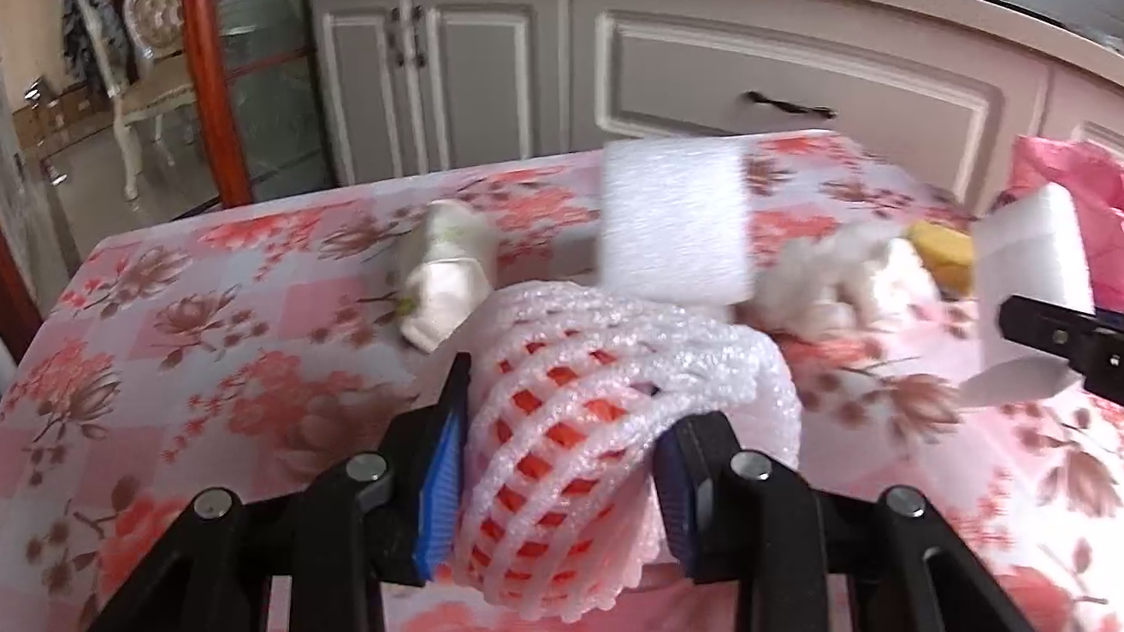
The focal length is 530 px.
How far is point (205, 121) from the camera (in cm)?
110.8
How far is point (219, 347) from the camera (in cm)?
25.6
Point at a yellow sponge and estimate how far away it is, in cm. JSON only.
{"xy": [944, 249], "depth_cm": 27.7}
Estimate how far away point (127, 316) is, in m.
0.275
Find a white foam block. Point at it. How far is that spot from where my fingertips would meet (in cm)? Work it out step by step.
Where the fingertips would meet: at (558, 375), depth ≈ 13.1 cm
White foam block: at (673, 198), depth ≈ 21.4 cm
Forward = object depth − fingertip depth = 21.4 − 13.1 = 8.3 cm
Right of the fingertips ≈ 4.7 cm
Down from the fingertips ≈ -5.1 cm
Straight-line distance = √(forward² + right² + down²) = √(8.3² + 4.7² + (-5.1)²) = 10.8 cm
